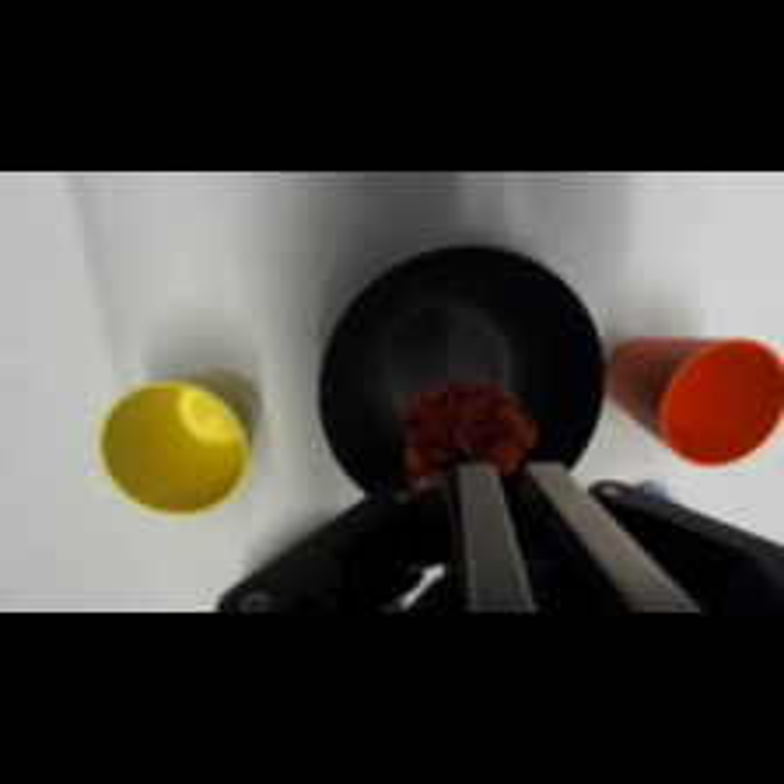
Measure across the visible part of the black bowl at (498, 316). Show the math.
Physical size ~ 16.7 cm
Edge pixels: (325, 380), (599, 347)
Size in pixels = sqrt((599 - 325)**2 + (380 - 347)**2) = 276 px
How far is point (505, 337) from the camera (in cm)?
30.4
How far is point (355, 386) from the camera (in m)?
0.29
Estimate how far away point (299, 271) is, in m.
0.29
